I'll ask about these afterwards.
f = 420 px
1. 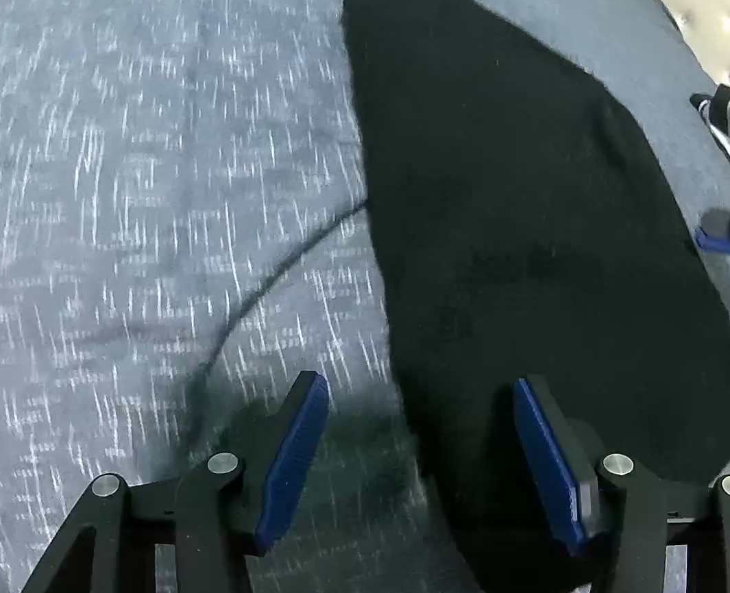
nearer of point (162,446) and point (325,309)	point (162,446)
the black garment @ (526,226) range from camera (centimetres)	16.6
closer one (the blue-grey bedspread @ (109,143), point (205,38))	blue-grey bedspread @ (109,143)
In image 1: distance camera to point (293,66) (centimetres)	19.5
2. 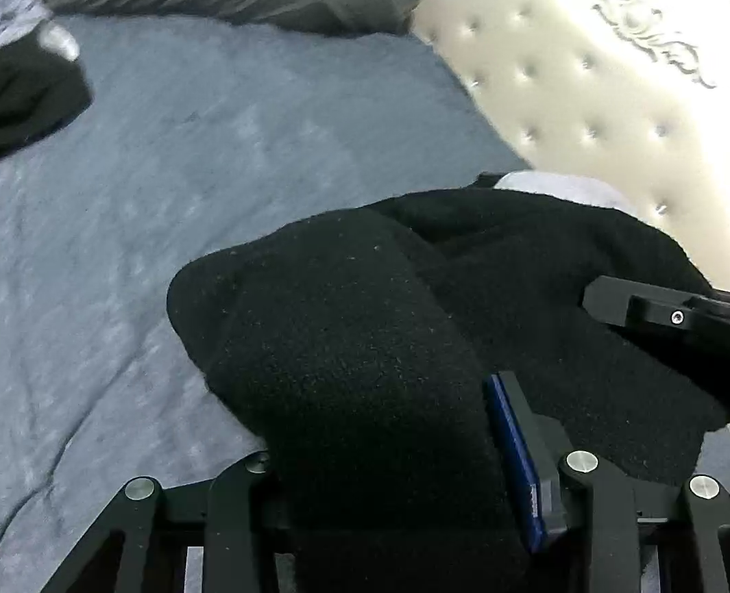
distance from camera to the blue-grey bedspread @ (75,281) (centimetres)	30.5
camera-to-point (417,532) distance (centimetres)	7.1
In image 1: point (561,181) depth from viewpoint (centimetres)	18.0
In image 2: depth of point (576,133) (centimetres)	70.7
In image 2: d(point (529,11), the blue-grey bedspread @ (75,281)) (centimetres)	94.4
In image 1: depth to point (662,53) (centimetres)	53.2
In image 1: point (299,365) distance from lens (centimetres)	15.1
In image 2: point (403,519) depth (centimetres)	7.3
